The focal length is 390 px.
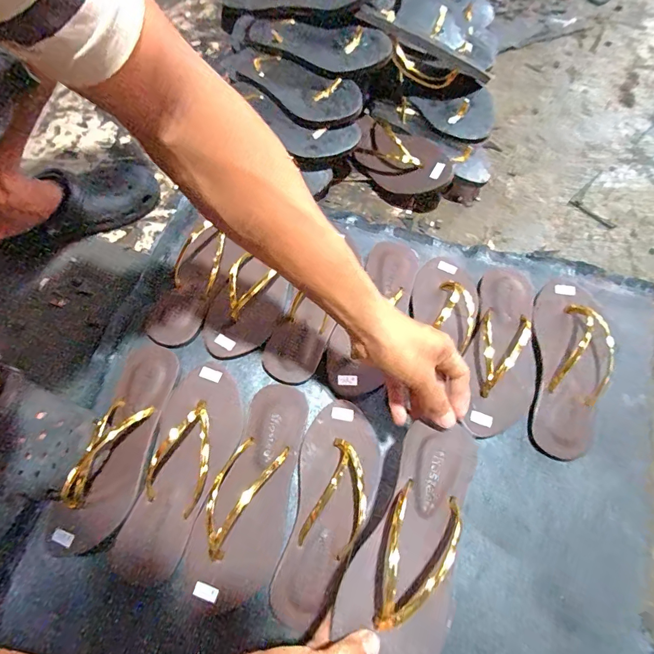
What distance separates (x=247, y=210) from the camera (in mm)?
305

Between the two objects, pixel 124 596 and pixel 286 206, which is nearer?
pixel 286 206

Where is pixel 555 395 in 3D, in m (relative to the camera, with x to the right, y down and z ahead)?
(0.284, 0.085, 0.485)

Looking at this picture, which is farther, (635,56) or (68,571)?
(635,56)

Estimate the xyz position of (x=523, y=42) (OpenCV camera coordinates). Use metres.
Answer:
(0.389, -0.562, 0.771)

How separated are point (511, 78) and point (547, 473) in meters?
0.698

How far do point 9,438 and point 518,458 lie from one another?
580 millimetres

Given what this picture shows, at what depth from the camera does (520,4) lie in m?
0.827

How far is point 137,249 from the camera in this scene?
586mm

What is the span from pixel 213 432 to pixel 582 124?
2.570 ft

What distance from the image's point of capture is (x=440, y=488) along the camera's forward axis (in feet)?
1.226

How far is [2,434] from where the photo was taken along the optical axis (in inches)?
16.68

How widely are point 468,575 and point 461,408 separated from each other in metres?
0.190

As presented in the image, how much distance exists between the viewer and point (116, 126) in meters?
0.694

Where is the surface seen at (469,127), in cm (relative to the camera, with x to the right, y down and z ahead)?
(22.3, -31.0, 60.7)

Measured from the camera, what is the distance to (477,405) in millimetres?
485

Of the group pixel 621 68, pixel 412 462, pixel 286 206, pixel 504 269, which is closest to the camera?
pixel 286 206

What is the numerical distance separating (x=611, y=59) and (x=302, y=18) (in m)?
0.607

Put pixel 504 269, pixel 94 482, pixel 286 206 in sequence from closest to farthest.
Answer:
1. pixel 286 206
2. pixel 94 482
3. pixel 504 269

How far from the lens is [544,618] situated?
41.6 cm

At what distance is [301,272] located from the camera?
0.332 metres

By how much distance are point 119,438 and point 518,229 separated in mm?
627

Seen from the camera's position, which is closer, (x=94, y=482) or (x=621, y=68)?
(x=94, y=482)
